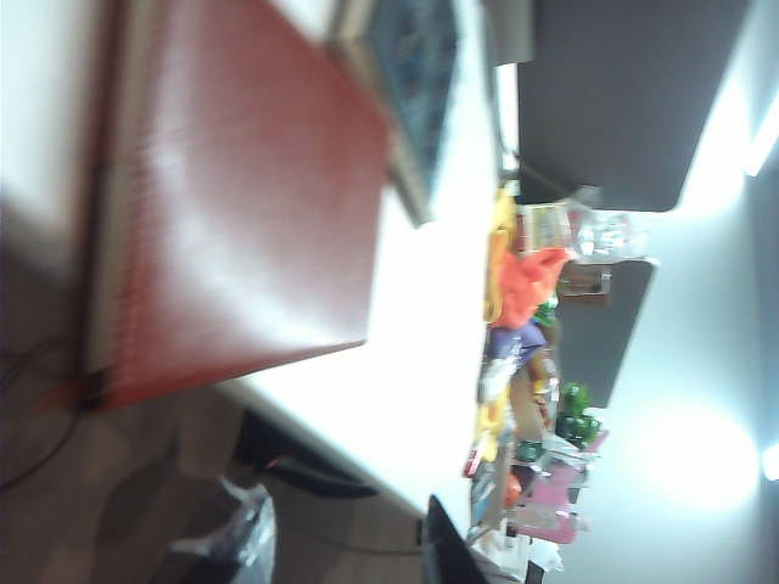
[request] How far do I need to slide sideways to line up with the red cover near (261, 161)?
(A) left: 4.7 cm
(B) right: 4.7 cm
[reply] A
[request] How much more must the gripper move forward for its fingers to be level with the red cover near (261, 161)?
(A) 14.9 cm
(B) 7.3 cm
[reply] A
